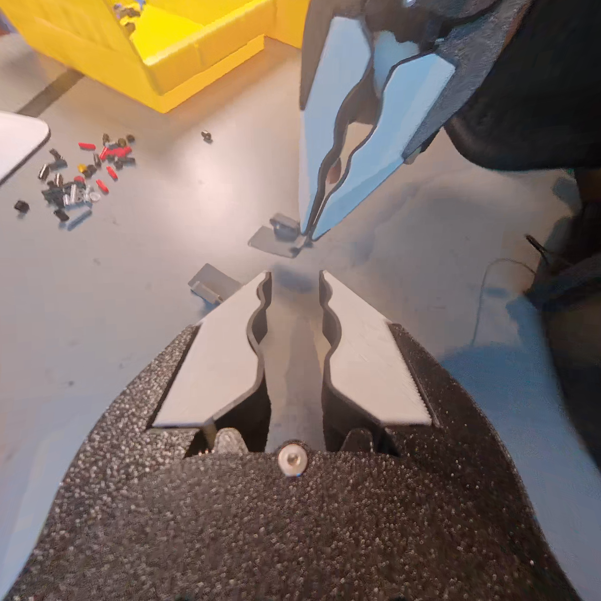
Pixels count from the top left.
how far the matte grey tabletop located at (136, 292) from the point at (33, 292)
3.2 inches
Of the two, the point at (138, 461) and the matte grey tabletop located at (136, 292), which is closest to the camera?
the point at (138, 461)
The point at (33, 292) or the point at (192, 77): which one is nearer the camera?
the point at (33, 292)
